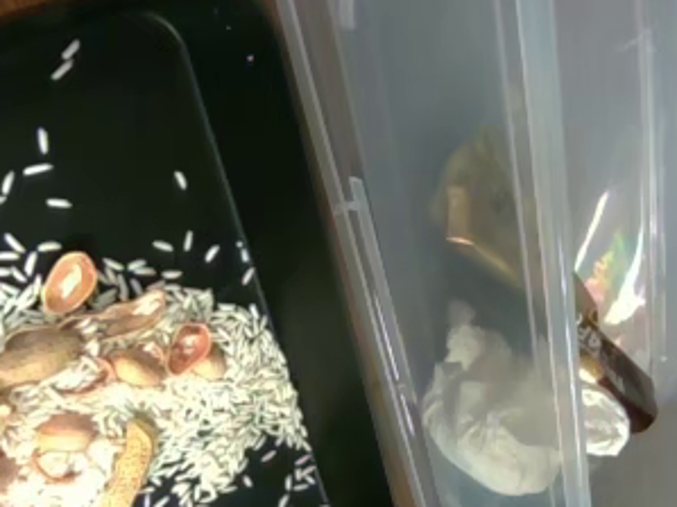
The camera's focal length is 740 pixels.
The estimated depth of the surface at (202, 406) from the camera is 25.4 centimetres.
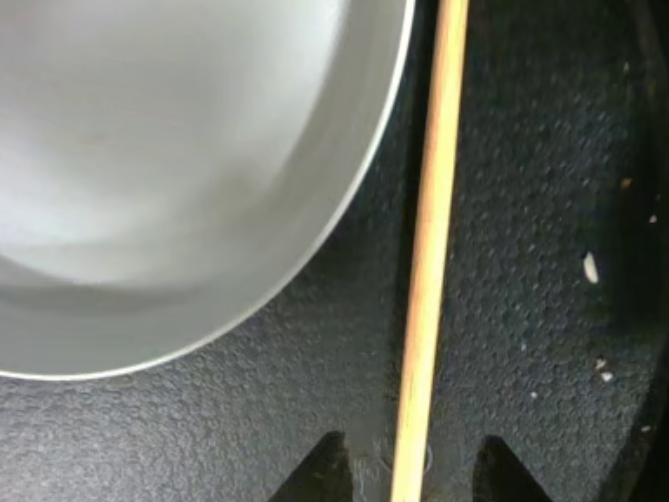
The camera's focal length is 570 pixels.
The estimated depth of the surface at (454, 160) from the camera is 12.9 centimetres.
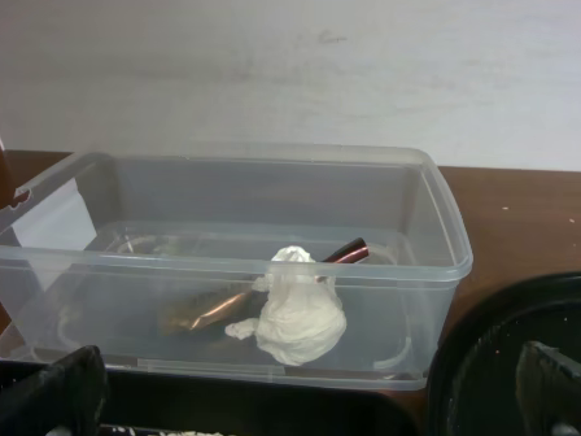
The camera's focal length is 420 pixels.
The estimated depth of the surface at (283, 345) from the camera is 28.5 centimetres.
